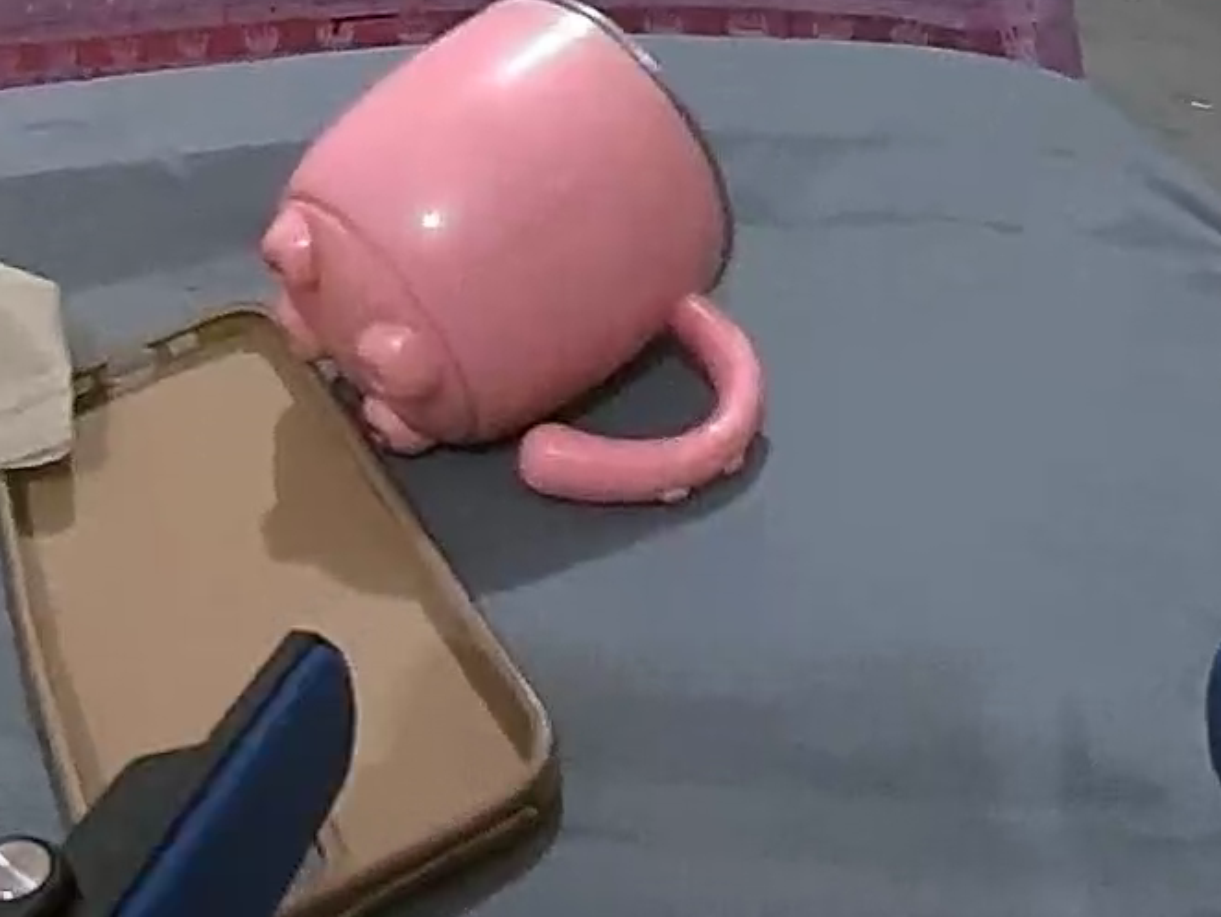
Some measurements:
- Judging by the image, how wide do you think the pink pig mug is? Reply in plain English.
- In reality, the pink pig mug is 8 centimeters wide.
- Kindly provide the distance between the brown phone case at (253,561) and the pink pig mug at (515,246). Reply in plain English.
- The actual distance between the brown phone case and the pink pig mug is close to 8 centimeters.
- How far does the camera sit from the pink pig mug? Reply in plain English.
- The pink pig mug sits 20 centimeters from the camera.
